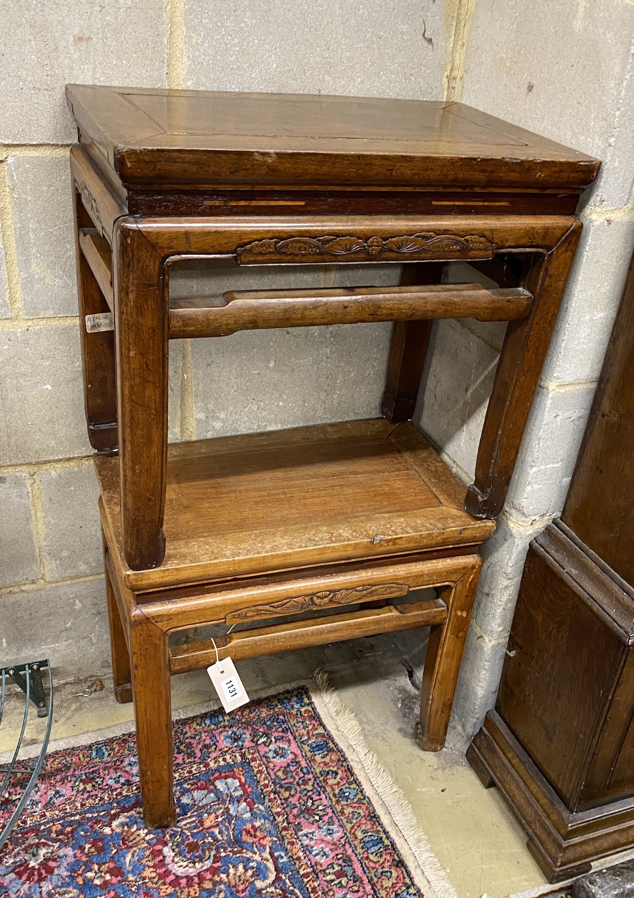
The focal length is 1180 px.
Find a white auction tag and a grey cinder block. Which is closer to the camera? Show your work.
White auction tag: pixel (228, 684), depth ≈ 185.8 cm
Grey cinder block: pixel (71, 522), depth ≈ 210.5 cm
Depths: 185.8 < 210.5
Closer: white auction tag
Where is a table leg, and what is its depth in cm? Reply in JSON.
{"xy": [140, 393], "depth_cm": 155.2}
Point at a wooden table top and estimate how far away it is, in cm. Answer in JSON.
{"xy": [315, 142], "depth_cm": 153.0}
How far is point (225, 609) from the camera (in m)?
1.803
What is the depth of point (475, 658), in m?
2.113
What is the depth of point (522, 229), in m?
1.627
